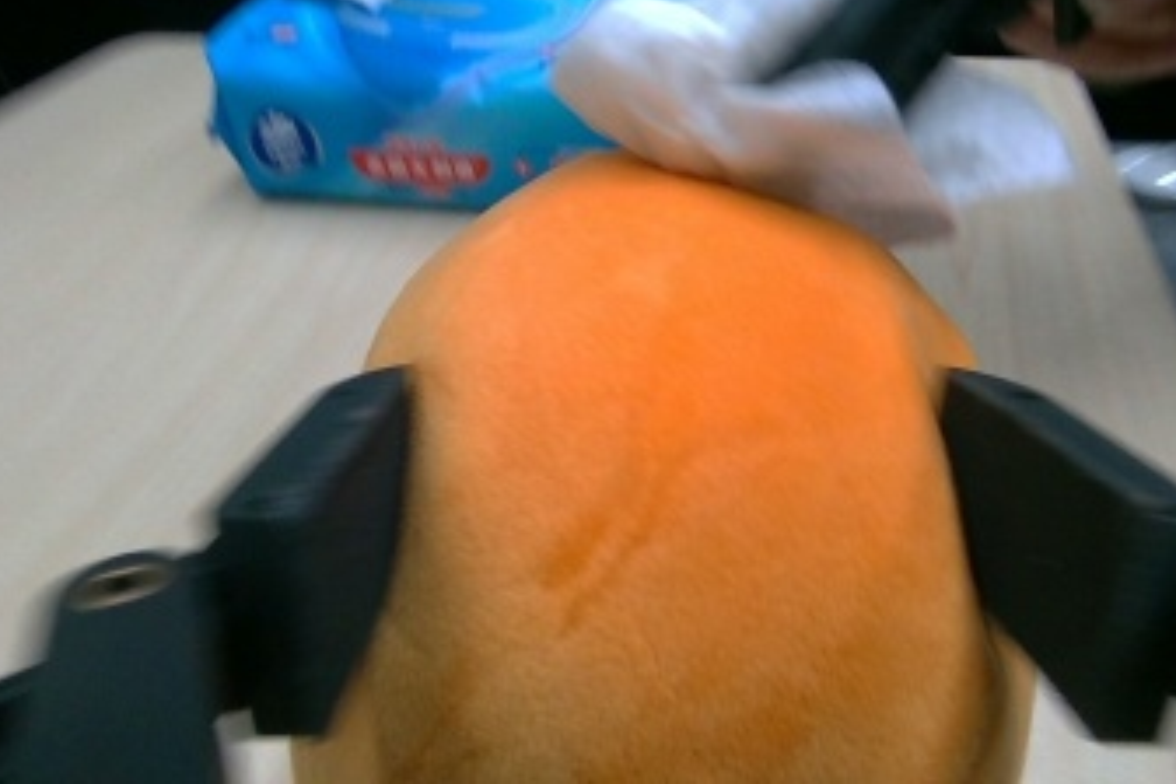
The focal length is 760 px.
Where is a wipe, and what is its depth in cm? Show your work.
Pixel: (810, 138)
Opposite edges: (602, 4), (1069, 162)
Apparent size = √((1069 − 602)² + (162 − 4)²) = 493 px
Real size ≈ 7.6 cm
Depth = focal length × real size ÷ apparent size = 760 × 7.6 ÷ 493 = 11.7 cm
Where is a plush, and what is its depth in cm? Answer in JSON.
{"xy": [684, 614], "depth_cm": 7.5}
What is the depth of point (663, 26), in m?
0.108
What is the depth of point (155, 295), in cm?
30.2
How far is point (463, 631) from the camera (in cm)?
7.7
